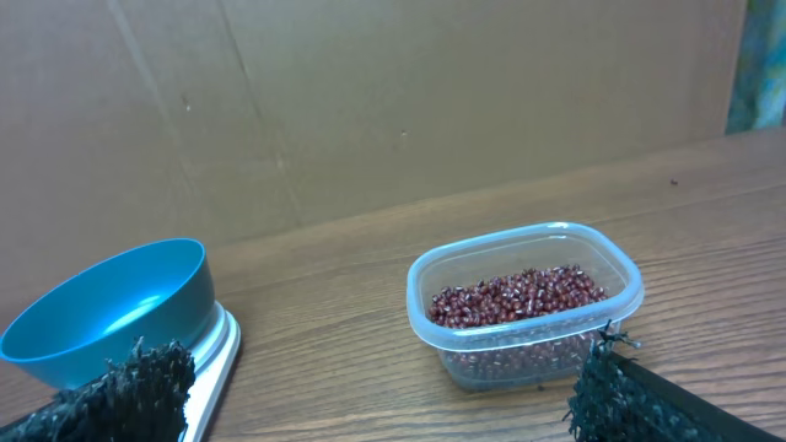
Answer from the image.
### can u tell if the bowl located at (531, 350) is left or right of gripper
Right, no doubt.

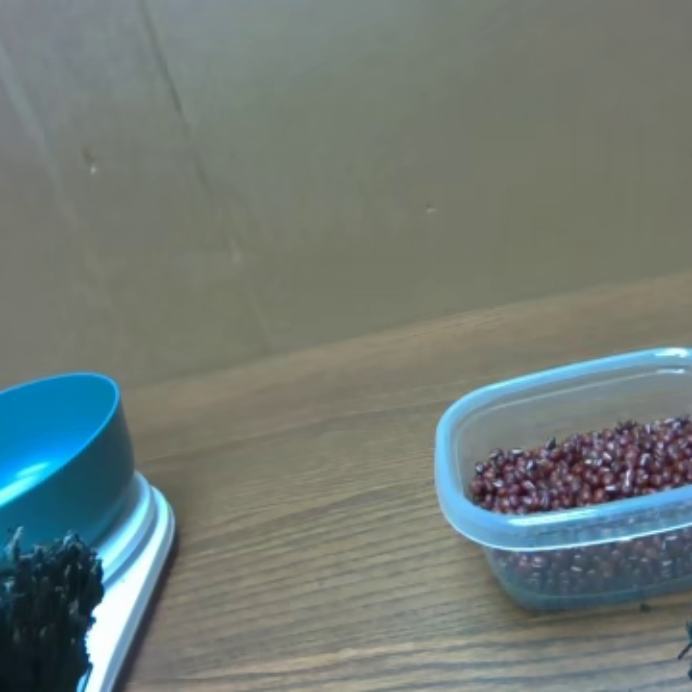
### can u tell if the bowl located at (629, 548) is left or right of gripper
Right, no doubt.

